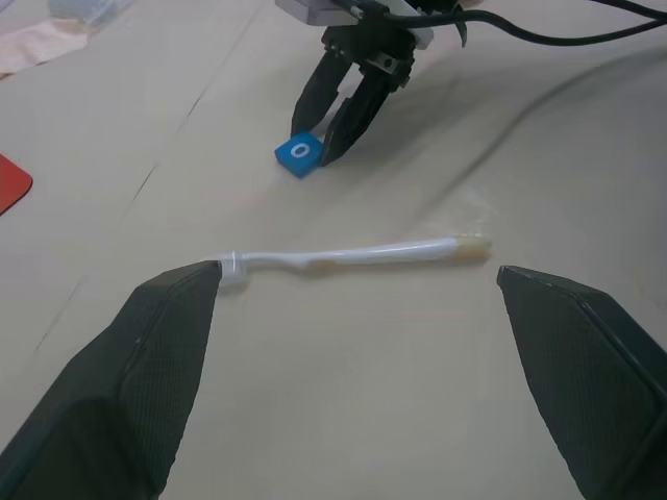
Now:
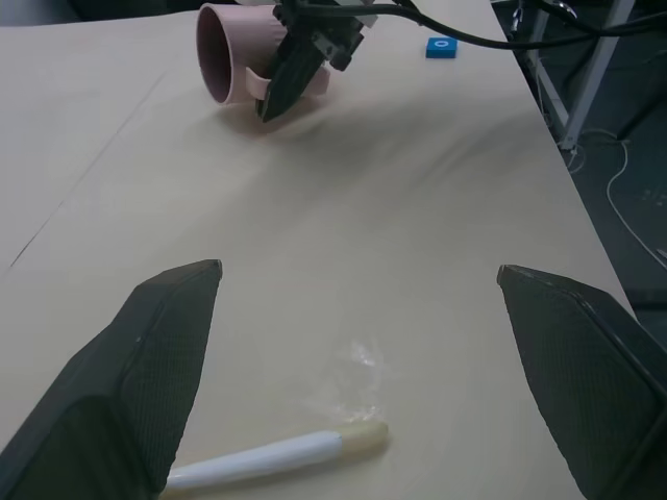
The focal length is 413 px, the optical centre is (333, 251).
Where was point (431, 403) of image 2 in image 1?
[528, 234]
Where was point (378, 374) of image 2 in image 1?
[487, 211]
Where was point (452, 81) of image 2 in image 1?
out of view
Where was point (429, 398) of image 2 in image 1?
[526, 230]
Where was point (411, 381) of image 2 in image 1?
[513, 218]
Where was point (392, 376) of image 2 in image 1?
[498, 213]
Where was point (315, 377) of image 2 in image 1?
[436, 209]
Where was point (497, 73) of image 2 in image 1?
out of view
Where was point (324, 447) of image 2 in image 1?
[441, 253]
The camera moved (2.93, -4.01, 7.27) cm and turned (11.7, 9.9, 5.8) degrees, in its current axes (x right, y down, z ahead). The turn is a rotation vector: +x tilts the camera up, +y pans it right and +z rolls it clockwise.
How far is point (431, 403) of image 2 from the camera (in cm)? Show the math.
In image 1: (528, 234)
Lens distortion: small
Corrected for the turn = (528, 234) rotated by (-11.7, -9.9, -5.8) degrees = (449, 302)
Shift in y = 302 - 403 = -101 px
Pixels from centre = 302 - 251 = 51 px
Depth = (focal length * move down - pixels from centre * move ahead) / shift = (413 * (-4.01) - 51 * 7.27) / (-101) = (-1656.13 - 370.77) / (-101) = -2026.9 / (-101) = 20.1 cm
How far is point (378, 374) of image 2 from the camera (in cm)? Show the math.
In image 1: (487, 211)
Lens distortion: small
Corrected for the turn = (487, 211) rotated by (-11.7, -9.9, -5.8) degrees = (409, 284)
Shift in y = 284 - 374 = -90 px
Pixels from centre = 284 - 251 = 33 px
Depth = (focal length * move down - pixels from centre * move ahead) / shift = (413 * (-4.01) - 33 * 7.27) / (-90) = (-1656.13 - 239.91) / (-90) = -1896.04 / (-90) = 21.1 cm
